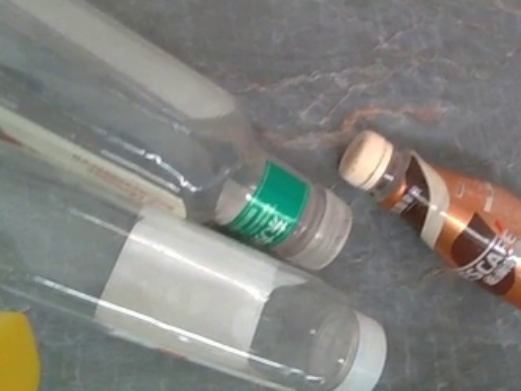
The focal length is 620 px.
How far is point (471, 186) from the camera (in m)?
0.359
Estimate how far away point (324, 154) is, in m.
0.365
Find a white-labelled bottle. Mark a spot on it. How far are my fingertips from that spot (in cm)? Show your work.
Where the fingertips would meet: at (340, 343), depth ≈ 9.4 cm
White-labelled bottle: at (11, 51), depth ≈ 22.8 cm
Forward = object depth − fingertip depth = 22.8 − 9.4 = 13.4 cm
Right of the fingertips ≈ -12.1 cm
Down from the fingertips ≈ -5.8 cm
Total distance = √(forward² + right² + down²) = √(13.4² + (-12.1)² + (-5.8)²) = 19.0 cm
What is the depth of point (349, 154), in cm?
35.6
